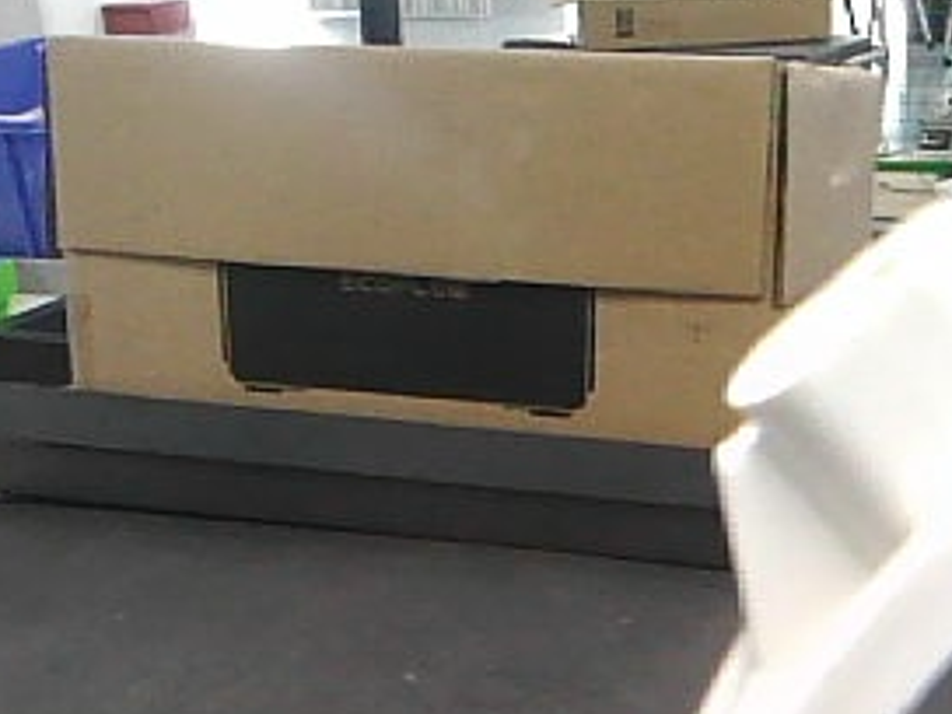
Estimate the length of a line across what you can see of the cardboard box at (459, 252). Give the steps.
True size ≈ 21.3 cm
Endpoints: (454, 422), (465, 54)
Size in the image = √((465 − 454)² + (422 − 54)²) = 368 px
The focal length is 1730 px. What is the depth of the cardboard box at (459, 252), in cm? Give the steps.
Distance = focal length × true size ÷ size in the image = 1730 × 21.3 ÷ 368 = 100.1 cm
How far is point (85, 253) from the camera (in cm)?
107.3
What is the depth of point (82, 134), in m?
1.049
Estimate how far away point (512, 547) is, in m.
1.042
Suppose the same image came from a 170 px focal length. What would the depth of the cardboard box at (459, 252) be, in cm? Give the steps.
Distance = focal length × true size ÷ size in the image = 170 × 21.3 ÷ 368 = 9.8 cm
